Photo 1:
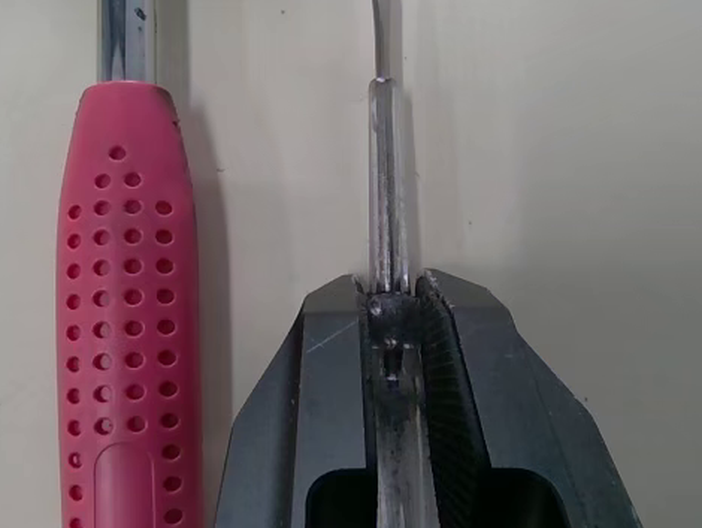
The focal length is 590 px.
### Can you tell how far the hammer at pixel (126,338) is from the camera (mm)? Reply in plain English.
The depth is 88 millimetres.

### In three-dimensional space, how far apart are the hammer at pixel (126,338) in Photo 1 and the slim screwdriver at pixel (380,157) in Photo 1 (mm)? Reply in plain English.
About 51 millimetres apart.

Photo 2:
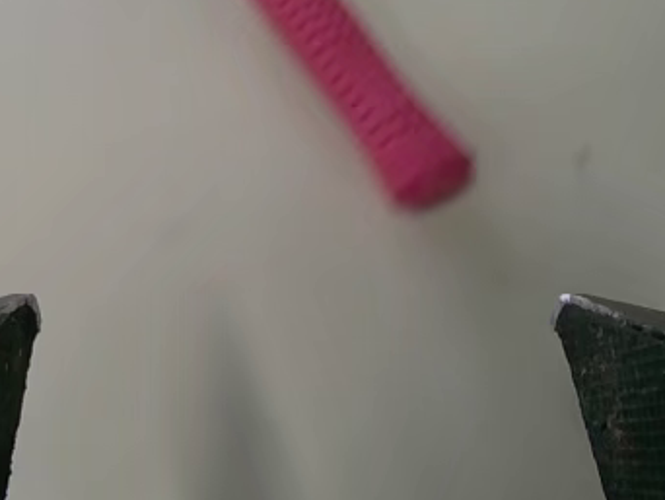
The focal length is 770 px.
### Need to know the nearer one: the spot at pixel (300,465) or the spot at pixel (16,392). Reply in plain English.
The spot at pixel (16,392), by the look of it.

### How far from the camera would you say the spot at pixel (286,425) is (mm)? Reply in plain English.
Depth: 152 millimetres.

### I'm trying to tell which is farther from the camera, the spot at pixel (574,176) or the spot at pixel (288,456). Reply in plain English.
The spot at pixel (574,176) is the more distant one.

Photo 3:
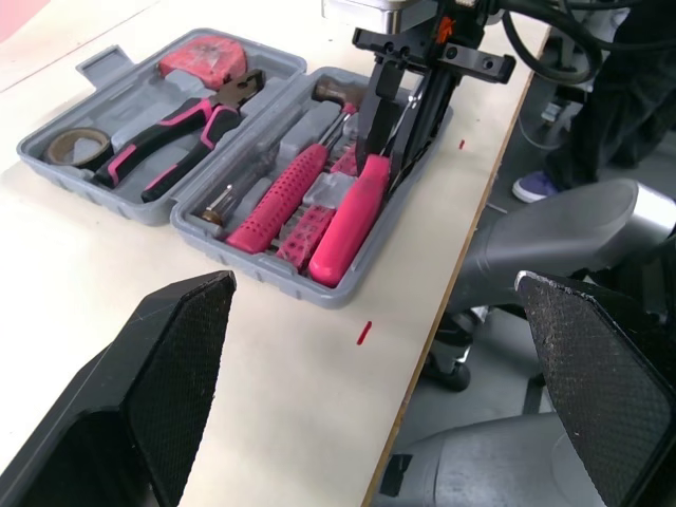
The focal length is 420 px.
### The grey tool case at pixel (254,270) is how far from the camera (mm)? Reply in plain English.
Roughly 224 millimetres.

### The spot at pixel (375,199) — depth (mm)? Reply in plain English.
250 millimetres or so.

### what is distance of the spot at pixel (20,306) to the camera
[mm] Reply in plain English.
Roughly 214 millimetres from the viewpoint.

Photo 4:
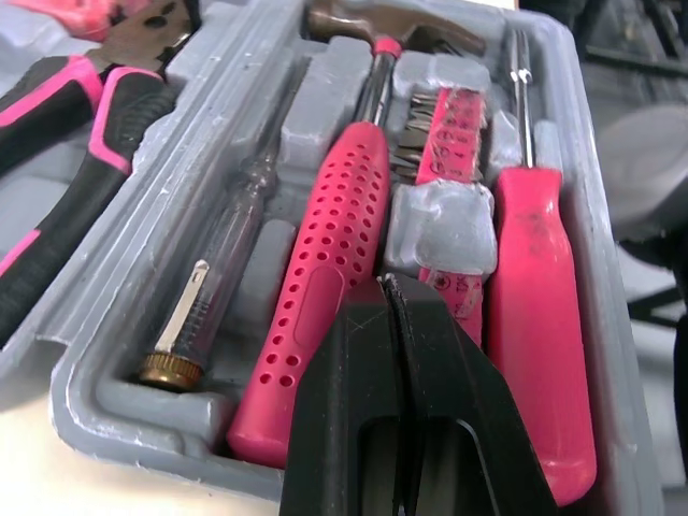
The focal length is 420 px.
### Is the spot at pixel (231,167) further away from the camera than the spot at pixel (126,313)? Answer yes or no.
Yes

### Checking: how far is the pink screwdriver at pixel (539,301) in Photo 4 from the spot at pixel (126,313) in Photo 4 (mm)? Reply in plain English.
About 93 millimetres.

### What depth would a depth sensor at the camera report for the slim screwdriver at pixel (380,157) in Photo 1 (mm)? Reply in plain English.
Somewhere near 102 millimetres.

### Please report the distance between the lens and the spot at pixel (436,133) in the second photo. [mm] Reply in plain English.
Maybe 176 millimetres.

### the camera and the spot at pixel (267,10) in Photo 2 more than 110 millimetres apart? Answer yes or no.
Yes

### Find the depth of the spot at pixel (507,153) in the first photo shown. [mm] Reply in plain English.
Somewhere near 102 millimetres.

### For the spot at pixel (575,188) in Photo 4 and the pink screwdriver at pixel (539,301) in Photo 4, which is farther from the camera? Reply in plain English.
The spot at pixel (575,188) in Photo 4, it's more distant.

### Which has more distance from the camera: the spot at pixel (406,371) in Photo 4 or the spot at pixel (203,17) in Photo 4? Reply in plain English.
The spot at pixel (203,17) in Photo 4 is the farther one.

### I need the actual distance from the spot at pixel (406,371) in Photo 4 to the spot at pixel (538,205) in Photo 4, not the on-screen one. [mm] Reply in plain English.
About 76 millimetres.

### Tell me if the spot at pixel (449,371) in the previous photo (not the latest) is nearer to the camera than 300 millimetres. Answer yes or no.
No

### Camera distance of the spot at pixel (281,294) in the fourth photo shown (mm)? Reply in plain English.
It's 97 millimetres away.

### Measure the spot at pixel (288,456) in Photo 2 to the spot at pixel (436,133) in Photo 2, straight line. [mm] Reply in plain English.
I get 78 millimetres.

